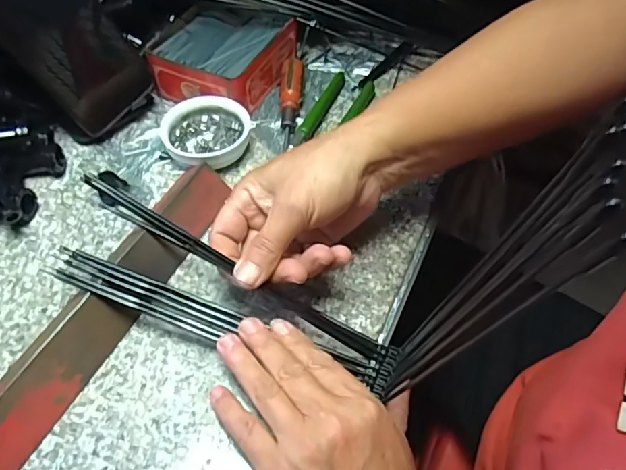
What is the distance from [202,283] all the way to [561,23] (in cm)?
29.2

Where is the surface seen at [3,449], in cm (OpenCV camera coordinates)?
(-17.5, 12.1, 28.6)

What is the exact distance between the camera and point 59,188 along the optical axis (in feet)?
1.376

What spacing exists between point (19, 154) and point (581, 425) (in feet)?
1.412

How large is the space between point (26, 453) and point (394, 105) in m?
0.303

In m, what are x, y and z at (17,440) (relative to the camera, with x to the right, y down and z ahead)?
(-0.169, 0.117, 0.290)

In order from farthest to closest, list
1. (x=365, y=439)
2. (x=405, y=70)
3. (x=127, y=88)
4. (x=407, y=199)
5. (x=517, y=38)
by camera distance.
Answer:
(x=127, y=88) > (x=405, y=70) > (x=407, y=199) > (x=517, y=38) > (x=365, y=439)

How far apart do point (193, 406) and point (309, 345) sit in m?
0.080

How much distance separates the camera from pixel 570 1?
0.335 meters

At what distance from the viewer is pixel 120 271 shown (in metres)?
0.334

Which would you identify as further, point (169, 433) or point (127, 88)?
point (127, 88)

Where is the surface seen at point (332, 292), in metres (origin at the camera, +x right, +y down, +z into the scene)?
(0.014, 0.040, 0.361)

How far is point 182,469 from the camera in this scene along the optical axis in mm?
289

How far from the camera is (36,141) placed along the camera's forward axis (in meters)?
0.413

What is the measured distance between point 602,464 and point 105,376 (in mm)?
282

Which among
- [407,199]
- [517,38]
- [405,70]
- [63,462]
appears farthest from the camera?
[405,70]

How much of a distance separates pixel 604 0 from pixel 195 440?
0.370 meters

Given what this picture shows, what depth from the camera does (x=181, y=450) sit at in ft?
0.968

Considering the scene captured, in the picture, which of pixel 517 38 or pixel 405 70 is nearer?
pixel 517 38

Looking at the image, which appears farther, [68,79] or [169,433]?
[68,79]

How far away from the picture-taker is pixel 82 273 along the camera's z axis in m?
0.333

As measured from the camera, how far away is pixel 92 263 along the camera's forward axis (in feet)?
1.105

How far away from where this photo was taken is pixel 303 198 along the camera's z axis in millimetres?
300
